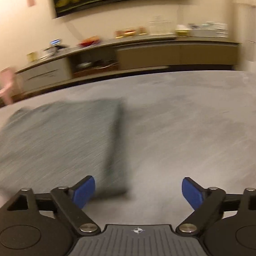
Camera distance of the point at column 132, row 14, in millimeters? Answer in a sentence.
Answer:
The point at column 132, row 14 has a depth from the camera of 1436 mm.
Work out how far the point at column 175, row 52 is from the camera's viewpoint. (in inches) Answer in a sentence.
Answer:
Measured from the camera, the point at column 175, row 52 is 53.1 in away.
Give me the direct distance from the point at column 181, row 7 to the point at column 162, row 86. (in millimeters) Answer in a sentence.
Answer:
The direct distance between the point at column 181, row 7 and the point at column 162, row 86 works out to 1569 mm.
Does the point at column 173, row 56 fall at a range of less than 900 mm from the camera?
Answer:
No
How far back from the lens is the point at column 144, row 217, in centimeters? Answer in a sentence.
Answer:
Seen from the camera, the point at column 144, row 217 lies at a depth of 15.7 cm.
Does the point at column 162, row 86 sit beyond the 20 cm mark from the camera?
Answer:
Yes
